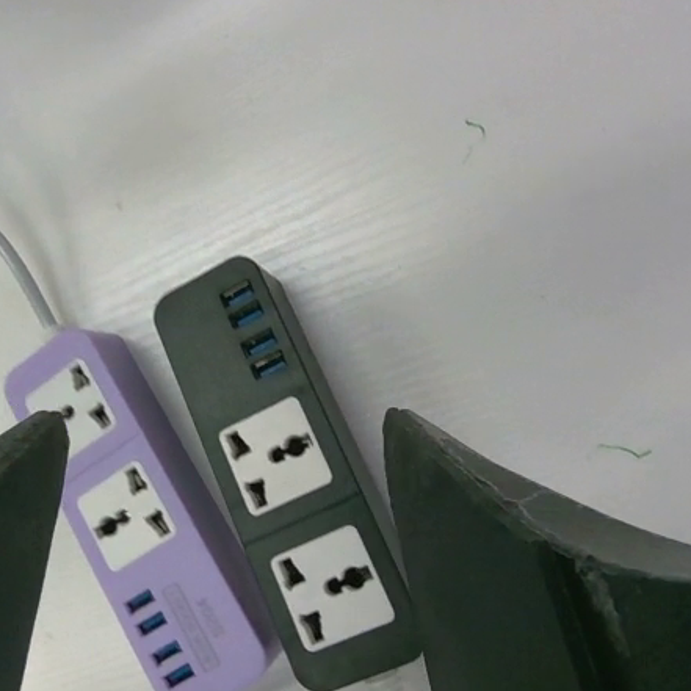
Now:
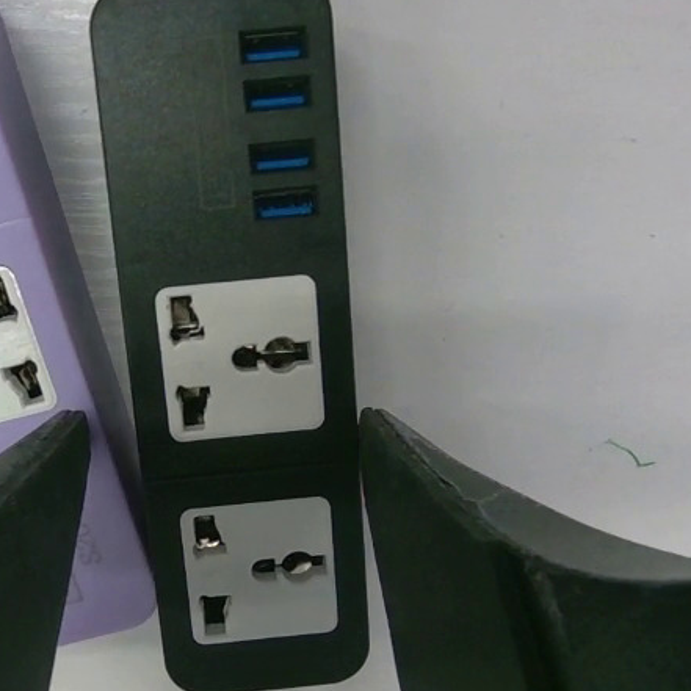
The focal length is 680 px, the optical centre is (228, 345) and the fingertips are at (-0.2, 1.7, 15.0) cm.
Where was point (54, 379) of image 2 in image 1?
[177, 512]
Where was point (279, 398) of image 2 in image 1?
[303, 471]
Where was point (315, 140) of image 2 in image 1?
[271, 327]
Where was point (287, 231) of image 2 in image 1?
[275, 378]
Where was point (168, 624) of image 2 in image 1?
[287, 644]
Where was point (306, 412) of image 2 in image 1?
[321, 475]
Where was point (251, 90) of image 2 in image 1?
[234, 318]
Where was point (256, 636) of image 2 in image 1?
[345, 637]
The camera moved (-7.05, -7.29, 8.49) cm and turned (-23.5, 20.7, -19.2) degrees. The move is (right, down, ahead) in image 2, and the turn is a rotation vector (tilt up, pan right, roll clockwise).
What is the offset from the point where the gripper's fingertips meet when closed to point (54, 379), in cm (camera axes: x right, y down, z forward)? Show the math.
In image 1: (177, 512)
Lens distortion: small
Corrected for the turn = (177, 512) rotated by (23.5, -20.7, 19.2) degrees = (-96, 159)
Parallax in y = 159 − 379 = -220 px
Pixels from centre = 159 − 345 = -186 px
Depth = (focal length × move down − pixels from centre × move ahead) / parallax = (680 × (-7.29) − (-186) × 8.49) / (-220) = (-4957.2 − (-1579.14)) / (-220) = -3378.06 / (-220) = 15.4 cm
Right of the camera = (x − centre x) × depth / focal length = (54 − 228) × 15.4 / 680 = -3.9 cm
Down from the camera = (y − centre y) × depth / focal length = (379 − 345) × 15.4 / 680 = 0.8 cm
Offset = (right, down, depth) − fingertips = (-3.9, 0.8, 15.4) − (-0.2, 1.7, 15.0) = (-3.7, -0.9, 0.4) cm
Between the fingers? maybe
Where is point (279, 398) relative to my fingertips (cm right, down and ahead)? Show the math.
In image 1: (303, 471)
Lens distortion: small
Corrected for the turn = (303, 471) rotated by (23.5, -20.7, 19.2) degrees = (55, 165)
Parallax in y = 165 − 398 = -233 px
Pixels from centre = 165 − 345 = -180 px
Depth = (focal length × move down − pixels from centre × move ahead) / parallax = (680 × (-7.29) − (-180) × 8.49) / (-233) = (-4957.2 − (-1528.2)) / (-233) = -3429 / (-233) = 14.7 cm
Right of the camera = (x − centre x) × depth / focal length = (279 − 228) × 14.7 / 680 = 1.1 cm
Down from the camera = (y − centre y) × depth / focal length = (398 − 345) × 14.7 / 680 = 1.1 cm
Offset = (right, down, depth) − fingertips = (1.1, 1.1, 14.7) − (-0.2, 1.7, 15.0) = (1.3, -0.6, -0.3) cm
Between the fingers? yes
